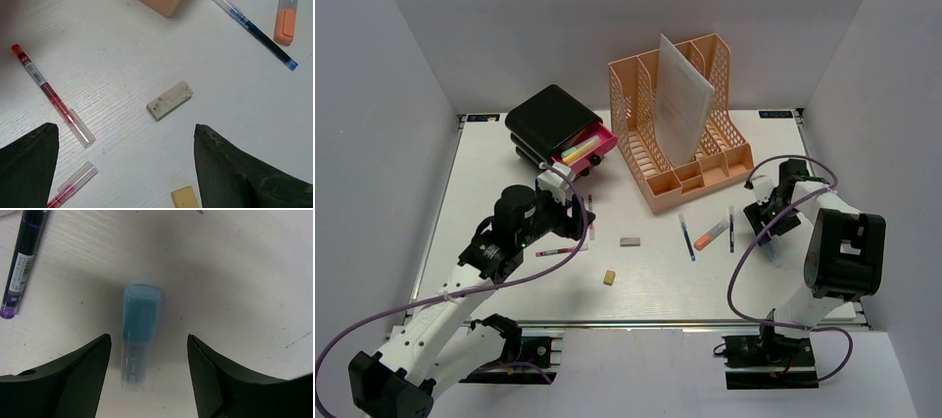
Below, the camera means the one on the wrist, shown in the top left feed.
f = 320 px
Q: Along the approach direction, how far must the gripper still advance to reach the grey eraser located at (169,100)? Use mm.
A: 149 millimetres
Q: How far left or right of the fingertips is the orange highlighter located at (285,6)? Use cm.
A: 20.4 centimetres right
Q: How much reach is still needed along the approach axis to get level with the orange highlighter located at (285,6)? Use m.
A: 0.287 metres
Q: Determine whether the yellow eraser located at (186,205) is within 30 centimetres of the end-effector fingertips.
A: Yes
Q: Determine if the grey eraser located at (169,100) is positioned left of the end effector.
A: No
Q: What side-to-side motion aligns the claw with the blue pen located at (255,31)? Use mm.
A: 159 millimetres right
